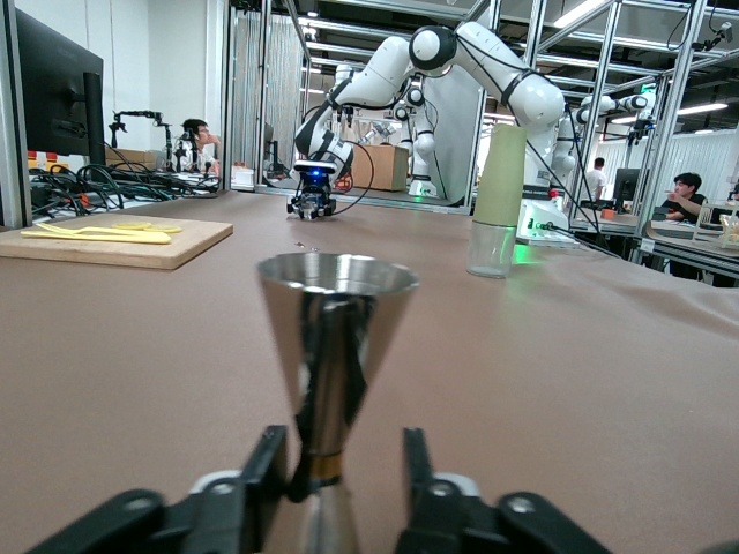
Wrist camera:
The steel jigger near column 333, row 346 sits 116 millimetres from the camera.
The steel jigger near column 333, row 346 and the spot at pixel column 422, row 150 are 3112 millimetres apart.
The distance from the camera to the spot at pixel column 224, row 130 is 1756 millimetres.
The camera sees the spot at pixel column 226, row 341 at a depth of 356 millimetres.
